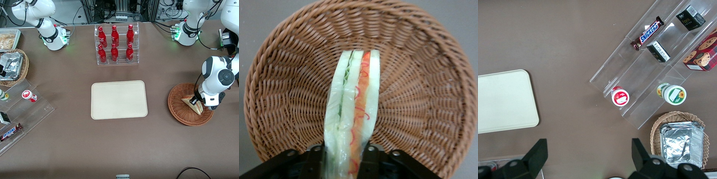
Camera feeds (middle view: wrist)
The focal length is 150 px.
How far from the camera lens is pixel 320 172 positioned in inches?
3.39

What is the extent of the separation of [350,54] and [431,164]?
19.1 cm

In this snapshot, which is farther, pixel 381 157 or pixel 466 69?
pixel 466 69

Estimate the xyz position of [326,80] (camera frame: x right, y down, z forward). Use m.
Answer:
(-0.050, -0.016, 0.219)

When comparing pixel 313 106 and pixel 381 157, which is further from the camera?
pixel 313 106

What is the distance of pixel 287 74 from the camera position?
0.210 m

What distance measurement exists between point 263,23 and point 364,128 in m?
0.218

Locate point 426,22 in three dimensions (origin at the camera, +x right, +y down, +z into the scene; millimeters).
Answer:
(73, -76, 157)

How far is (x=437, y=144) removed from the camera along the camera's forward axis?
0.683 ft

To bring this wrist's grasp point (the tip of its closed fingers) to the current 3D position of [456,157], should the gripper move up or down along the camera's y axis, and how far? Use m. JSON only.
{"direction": "down", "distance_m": 0.033}

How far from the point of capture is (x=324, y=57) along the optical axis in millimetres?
214

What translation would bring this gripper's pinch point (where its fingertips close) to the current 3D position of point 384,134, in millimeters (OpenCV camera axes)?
(52, 17, 70)

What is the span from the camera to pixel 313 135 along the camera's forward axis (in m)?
0.234

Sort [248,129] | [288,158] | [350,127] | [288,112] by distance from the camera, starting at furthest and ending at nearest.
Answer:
[288,112] > [248,129] > [350,127] > [288,158]

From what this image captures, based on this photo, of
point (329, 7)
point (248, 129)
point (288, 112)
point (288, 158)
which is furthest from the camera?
point (288, 112)

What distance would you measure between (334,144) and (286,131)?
0.460 feet

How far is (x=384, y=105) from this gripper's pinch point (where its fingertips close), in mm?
84

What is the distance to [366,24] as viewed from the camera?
182 mm

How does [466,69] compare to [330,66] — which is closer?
[466,69]

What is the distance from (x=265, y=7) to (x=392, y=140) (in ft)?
0.918

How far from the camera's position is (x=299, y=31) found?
0.571 feet

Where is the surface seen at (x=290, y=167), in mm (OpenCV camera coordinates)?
(-49, 54, 103)

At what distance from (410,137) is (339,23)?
7.76 inches

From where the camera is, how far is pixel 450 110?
0.194 m

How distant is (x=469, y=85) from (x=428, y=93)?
54 mm

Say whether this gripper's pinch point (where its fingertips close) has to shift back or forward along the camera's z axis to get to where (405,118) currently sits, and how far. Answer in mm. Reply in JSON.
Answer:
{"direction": "forward", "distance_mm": 60}

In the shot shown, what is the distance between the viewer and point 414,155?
0.228m
